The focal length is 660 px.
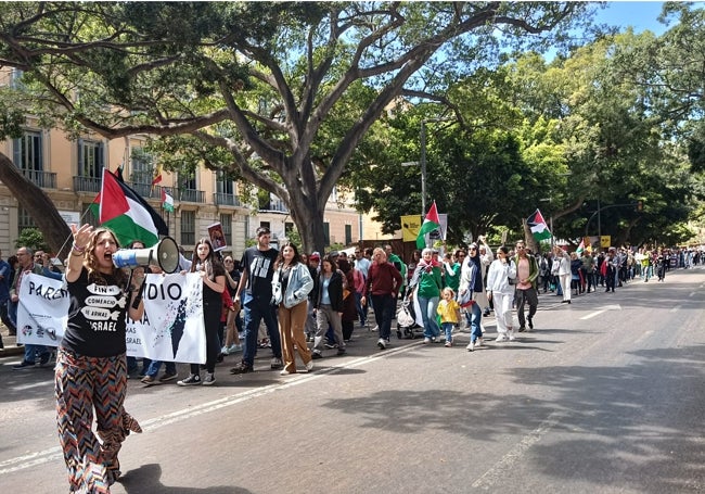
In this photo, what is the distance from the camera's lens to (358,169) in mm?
26234

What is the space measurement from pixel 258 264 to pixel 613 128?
90.4 ft

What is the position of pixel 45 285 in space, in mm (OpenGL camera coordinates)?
(-4826, -596, -10367)

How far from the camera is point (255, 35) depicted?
11867 millimetres

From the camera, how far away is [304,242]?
1909 centimetres

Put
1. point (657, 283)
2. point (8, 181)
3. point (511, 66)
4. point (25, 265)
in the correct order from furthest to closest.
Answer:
point (511, 66) > point (657, 283) > point (8, 181) > point (25, 265)

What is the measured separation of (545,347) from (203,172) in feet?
116

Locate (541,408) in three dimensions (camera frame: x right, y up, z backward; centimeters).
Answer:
(187, -160, -654)

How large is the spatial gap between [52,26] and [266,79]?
6.41m

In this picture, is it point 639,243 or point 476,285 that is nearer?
point 476,285

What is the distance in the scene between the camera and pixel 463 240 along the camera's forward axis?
135ft

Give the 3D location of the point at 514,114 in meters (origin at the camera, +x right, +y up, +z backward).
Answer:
(5.78, 4.72, -23.55)

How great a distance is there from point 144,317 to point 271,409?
306 cm

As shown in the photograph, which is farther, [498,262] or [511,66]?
[511,66]

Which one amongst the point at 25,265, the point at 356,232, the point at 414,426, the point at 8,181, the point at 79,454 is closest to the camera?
the point at 79,454

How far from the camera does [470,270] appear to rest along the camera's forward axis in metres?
11.9

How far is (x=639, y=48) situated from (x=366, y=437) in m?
28.0

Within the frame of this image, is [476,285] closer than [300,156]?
Yes

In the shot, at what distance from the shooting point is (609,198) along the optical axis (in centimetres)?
4366

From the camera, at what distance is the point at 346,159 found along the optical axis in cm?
1947

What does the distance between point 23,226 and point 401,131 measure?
738 inches

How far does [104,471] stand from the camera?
4078 millimetres

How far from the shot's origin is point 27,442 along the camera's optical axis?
5895 mm
